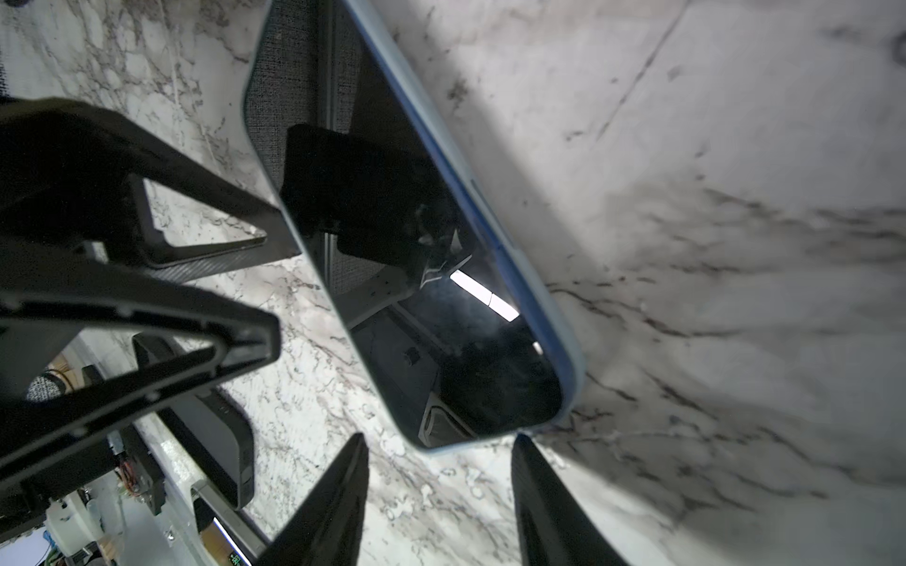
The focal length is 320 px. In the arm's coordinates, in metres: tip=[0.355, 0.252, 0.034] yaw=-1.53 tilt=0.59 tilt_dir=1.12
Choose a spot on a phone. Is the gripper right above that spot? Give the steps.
Phone: at (460, 333)
Spot straight below the gripper: (461, 419)
Gap right in the picture ≈ -0.001 m
Gap up in the picture ≈ 0.029 m
Picture right, in the arm's axes = (cos(yaw), sin(yaw)) = (cos(-1.53), sin(-1.53)) = (0.041, -0.999)
Picture up, in the arm's axes = (-sin(yaw), cos(yaw)) = (0.999, 0.041)
Move = gap right · picture right + gap up · picture up = -0.001 · (0.041, -0.999) + 0.029 · (0.999, 0.041) = (0.029, 0.002) m
Target = tip + move = (0.355, 0.252) + (0.029, 0.002) = (0.384, 0.254) m
Distance to move = √(0.029² + 0.002²) = 0.029 m
Lined up (within 0.02 m)? 0.029 ≥ 0.02, so no
